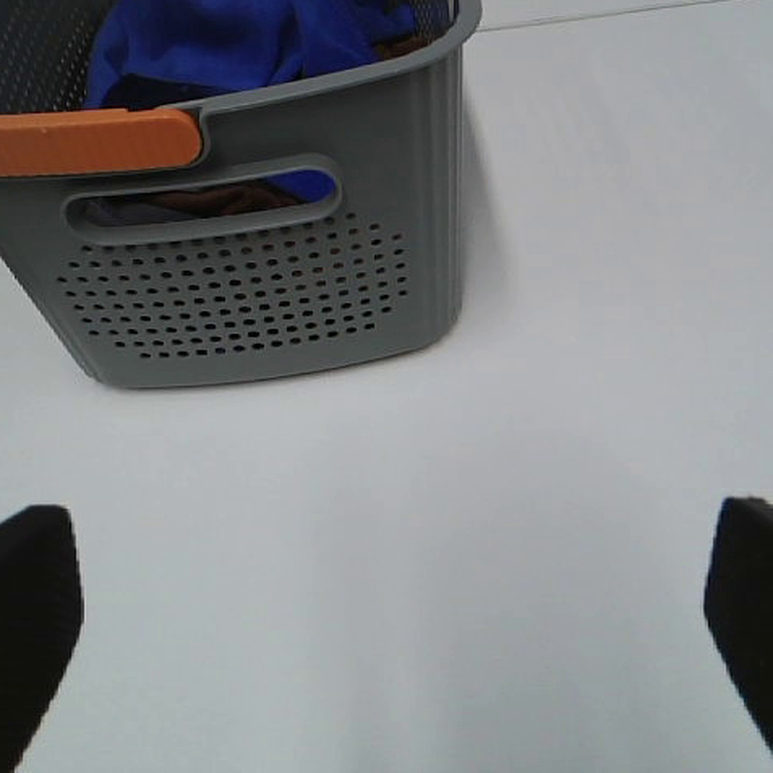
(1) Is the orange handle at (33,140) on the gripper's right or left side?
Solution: left
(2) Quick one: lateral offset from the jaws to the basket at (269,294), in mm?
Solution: 59 mm left
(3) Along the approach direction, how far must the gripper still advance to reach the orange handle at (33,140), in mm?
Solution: approximately 221 mm
